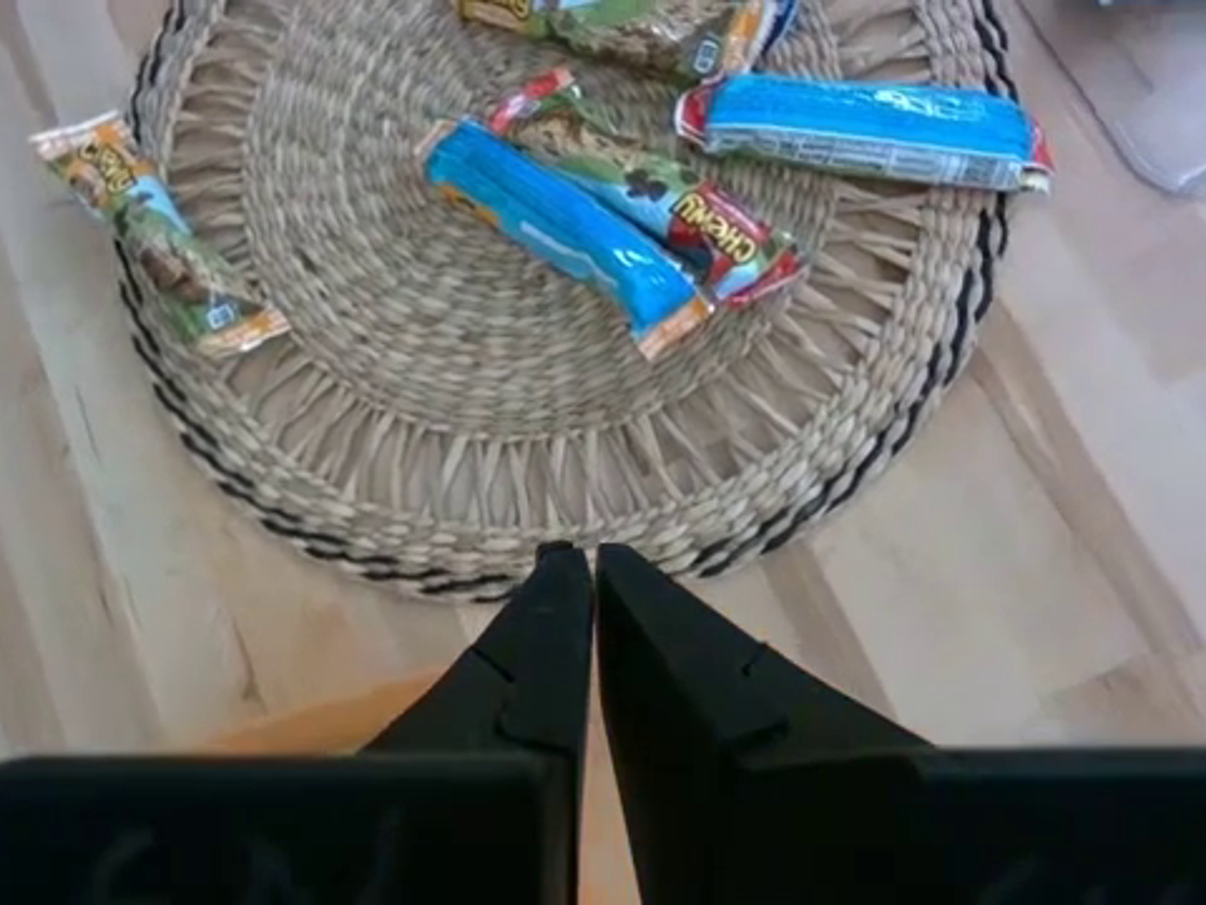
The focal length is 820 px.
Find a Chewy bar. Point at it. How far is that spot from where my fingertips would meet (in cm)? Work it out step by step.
Where the fingertips would meet: pixel (606, 585), depth ≈ 10.9 cm
Chewy bar: pixel (938, 137), depth ≈ 28.3 cm
Forward = object depth - fingertip depth = 28.3 - 10.9 = 17.4 cm
Right of the fingertips ≈ 13.3 cm
Down from the fingertips ≈ -12.6 cm
Total distance = √(forward² + right² + down²) = √(17.4² + 13.3² + (-12.6)²) = 25.3 cm
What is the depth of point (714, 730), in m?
0.06
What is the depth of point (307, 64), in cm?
35.9
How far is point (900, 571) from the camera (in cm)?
28.7
